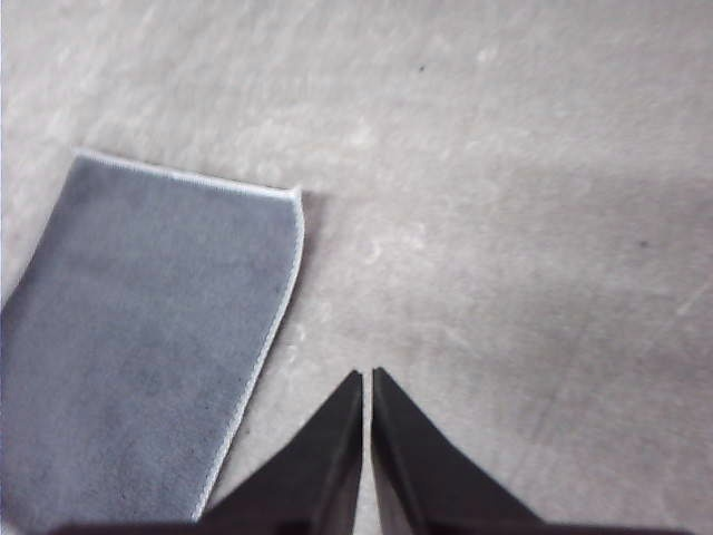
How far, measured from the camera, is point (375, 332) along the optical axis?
0.865 feet

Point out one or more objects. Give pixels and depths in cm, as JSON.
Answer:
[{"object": "cloth", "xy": [145, 334], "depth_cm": 32.0}]

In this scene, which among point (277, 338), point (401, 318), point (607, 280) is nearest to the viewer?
point (607, 280)

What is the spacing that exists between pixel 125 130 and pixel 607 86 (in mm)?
354

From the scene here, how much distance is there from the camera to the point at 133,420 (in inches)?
11.68

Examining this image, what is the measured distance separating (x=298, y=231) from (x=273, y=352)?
0.243 ft

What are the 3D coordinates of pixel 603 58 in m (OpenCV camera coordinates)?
(0.129, -0.113, 0.276)

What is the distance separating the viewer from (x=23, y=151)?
0.46m

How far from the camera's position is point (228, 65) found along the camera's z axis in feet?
1.29

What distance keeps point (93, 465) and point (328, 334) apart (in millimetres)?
157

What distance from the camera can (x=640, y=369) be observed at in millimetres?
214

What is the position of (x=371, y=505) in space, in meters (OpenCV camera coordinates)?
(0.002, 0.110, 0.232)

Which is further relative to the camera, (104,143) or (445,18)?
(104,143)

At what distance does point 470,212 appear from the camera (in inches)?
10.64

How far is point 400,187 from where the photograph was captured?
293 mm

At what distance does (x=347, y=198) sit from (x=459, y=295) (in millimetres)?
94

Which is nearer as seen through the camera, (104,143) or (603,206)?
(603,206)

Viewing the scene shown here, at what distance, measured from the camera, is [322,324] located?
0.28 metres
